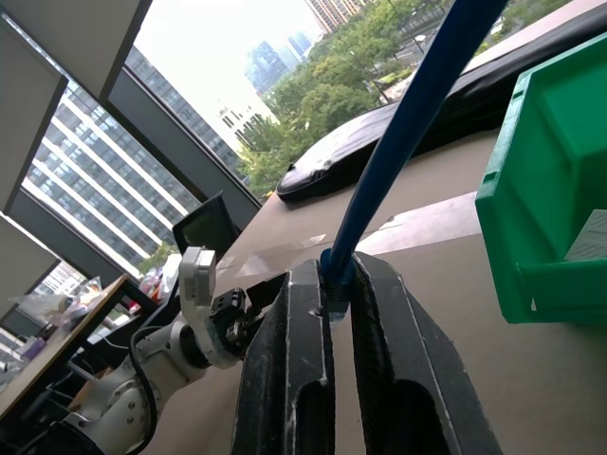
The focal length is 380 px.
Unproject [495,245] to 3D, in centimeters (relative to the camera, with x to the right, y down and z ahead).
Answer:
(9.9, 0.9, 18.6)

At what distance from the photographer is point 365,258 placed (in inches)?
3.62

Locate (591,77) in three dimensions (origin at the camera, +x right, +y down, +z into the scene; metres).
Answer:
(0.193, -0.099, 0.243)

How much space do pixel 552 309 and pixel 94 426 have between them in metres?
0.34

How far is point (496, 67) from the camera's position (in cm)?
41.8

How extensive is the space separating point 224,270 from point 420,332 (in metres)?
0.66

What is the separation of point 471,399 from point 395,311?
1.9cm

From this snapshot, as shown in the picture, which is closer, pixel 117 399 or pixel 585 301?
pixel 585 301

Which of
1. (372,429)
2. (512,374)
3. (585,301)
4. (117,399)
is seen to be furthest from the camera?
(117,399)

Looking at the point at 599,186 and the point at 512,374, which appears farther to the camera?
the point at 599,186

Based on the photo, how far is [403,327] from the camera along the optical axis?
67mm

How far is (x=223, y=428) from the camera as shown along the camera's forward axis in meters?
0.34

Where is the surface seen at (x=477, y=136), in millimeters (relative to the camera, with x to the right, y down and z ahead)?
(200, -101, 413)

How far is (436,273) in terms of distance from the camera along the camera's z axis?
11.59 inches

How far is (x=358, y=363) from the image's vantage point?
7.3cm

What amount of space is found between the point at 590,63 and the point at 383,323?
27.4cm

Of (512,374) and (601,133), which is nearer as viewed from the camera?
(512,374)

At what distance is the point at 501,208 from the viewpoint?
0.19 meters

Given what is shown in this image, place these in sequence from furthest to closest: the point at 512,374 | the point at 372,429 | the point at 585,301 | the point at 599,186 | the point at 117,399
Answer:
the point at 117,399, the point at 599,186, the point at 512,374, the point at 585,301, the point at 372,429

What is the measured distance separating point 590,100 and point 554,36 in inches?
7.04

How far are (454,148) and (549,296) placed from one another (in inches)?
11.23

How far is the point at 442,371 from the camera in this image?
61mm

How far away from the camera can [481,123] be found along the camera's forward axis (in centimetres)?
41.6
